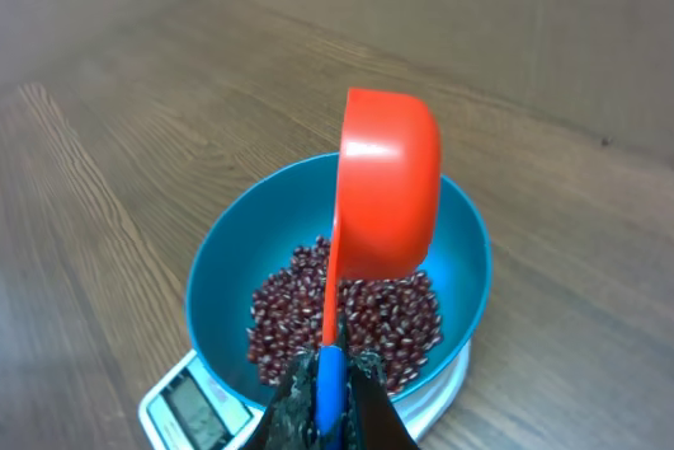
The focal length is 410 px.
> how far from the scale seen at (198, 423) are the gripper tips right now
No need to be exact.
22 cm
> Which way, and how far, should the hand shift sideways to be centered on the scoop seen at (387, 188)? No need to be exact.
right 1 cm
> Relative to my gripper, is the blue bowl seen at (277, 216) on the left or the right?
left
> How much more forward travel do the fingers need to be level with the blue bowl seen at (277, 216)? No need to be exact.
20 cm
> gripper pushed 2 cm where it points... still short of the scoop seen at (387, 188)?
yes
